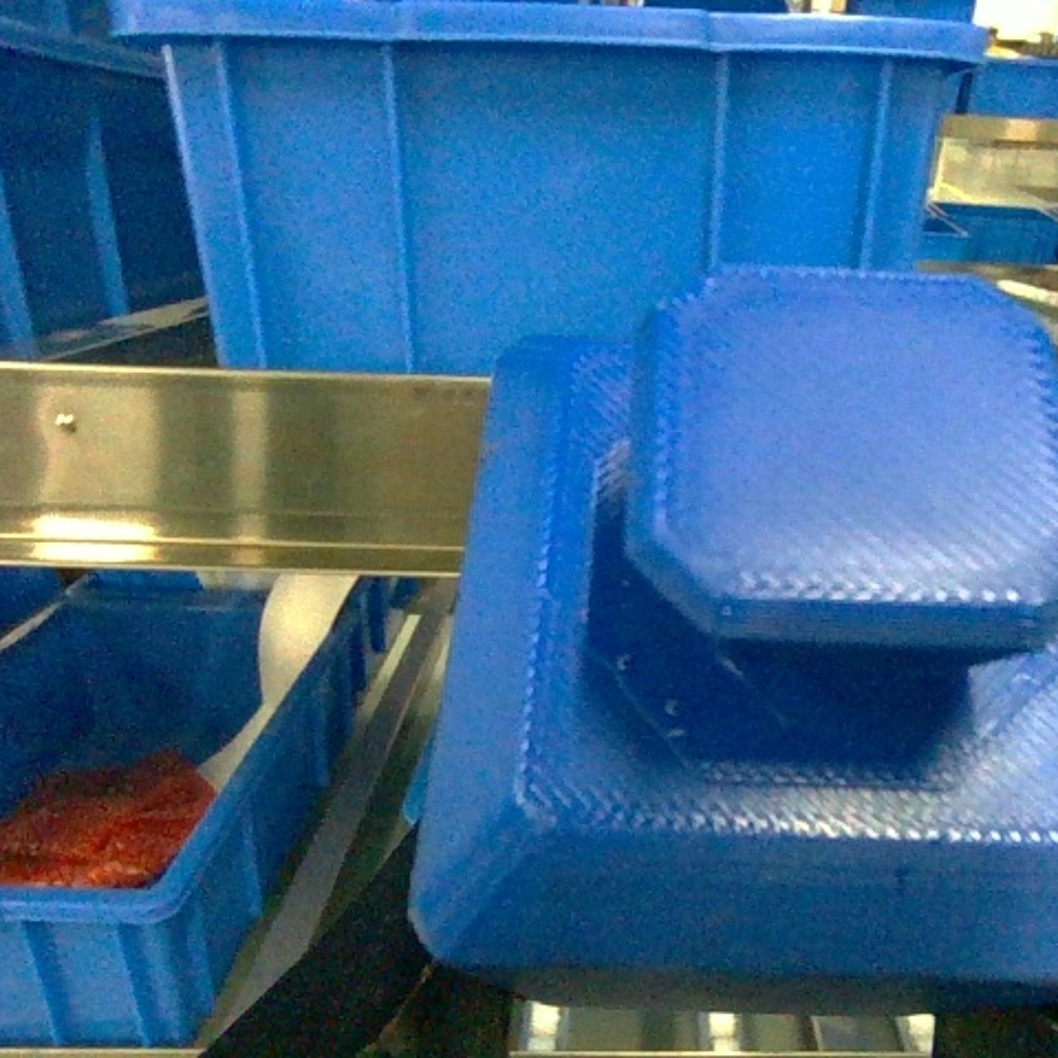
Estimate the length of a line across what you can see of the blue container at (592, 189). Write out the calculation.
Real size ~ 31.0 cm
Endpoints: (190, 183), (921, 194)
Apparent size = sqrt((921 - 190)**2 + (194 - 183)**2) = 731 px
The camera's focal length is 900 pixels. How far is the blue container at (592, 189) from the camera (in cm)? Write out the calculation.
Distance = focal length * real size / apparent size = 900 * 31.0 / 731 = 38.2 cm
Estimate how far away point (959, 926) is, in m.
0.059
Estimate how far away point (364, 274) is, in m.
0.384
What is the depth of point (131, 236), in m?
0.534
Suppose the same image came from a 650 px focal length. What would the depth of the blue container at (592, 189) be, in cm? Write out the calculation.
Distance = focal length * real size / apparent size = 650 * 31.0 / 731 = 27.6 cm
